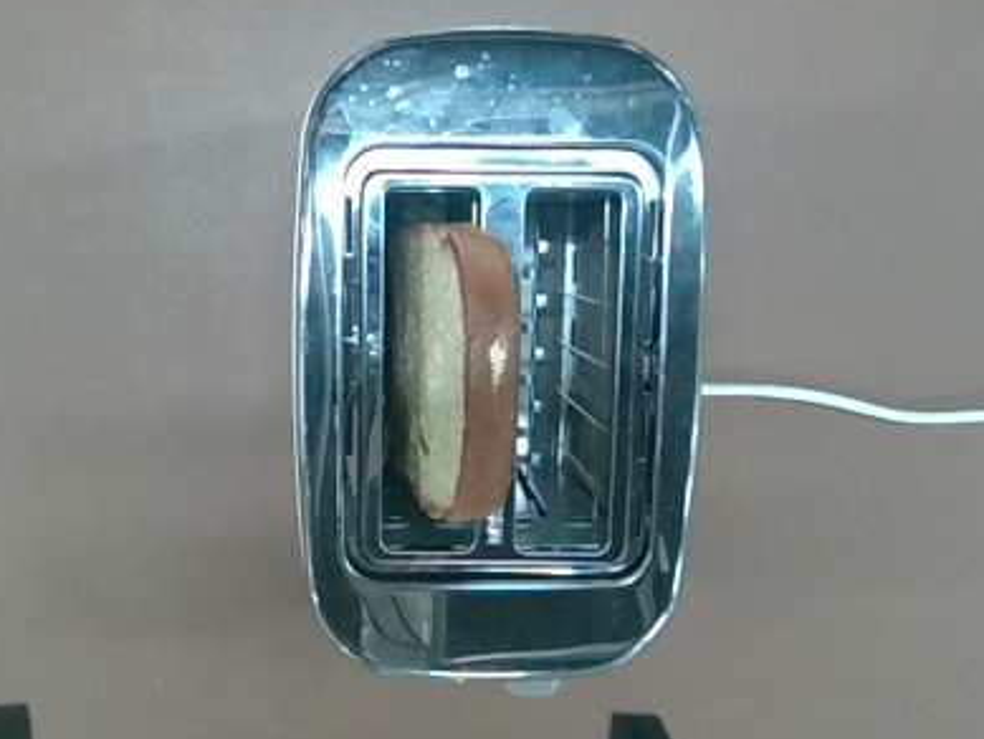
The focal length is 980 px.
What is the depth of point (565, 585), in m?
0.381
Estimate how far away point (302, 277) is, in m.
0.369
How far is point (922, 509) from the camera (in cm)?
56.6
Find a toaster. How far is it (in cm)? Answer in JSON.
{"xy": [502, 623], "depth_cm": 38.1}
